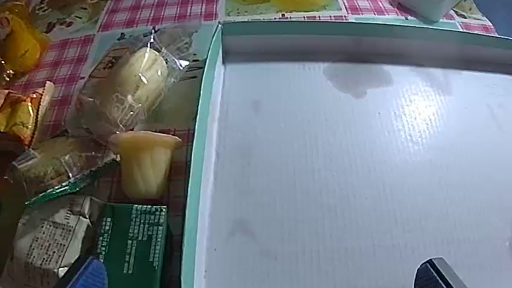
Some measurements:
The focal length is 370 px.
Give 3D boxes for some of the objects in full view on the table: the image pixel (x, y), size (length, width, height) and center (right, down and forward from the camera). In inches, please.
1. plastic-wrapped bread: [145, 157], [1.8, 1.4, 1.4], [-2.7, 0.7, 8.9] in
2. plastic-wrapped bread: [118, 95], [2.8, 2.2, 2.1], [-3.5, -1.2, 9.8] in

